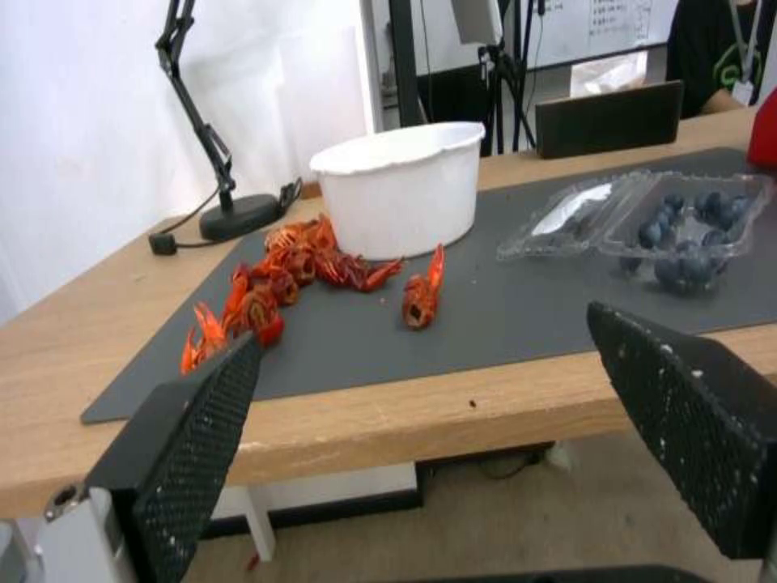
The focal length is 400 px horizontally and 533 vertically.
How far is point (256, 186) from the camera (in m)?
0.864
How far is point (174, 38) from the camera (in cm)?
66.7
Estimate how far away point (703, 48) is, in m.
1.617
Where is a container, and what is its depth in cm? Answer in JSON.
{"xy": [401, 187], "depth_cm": 42.2}
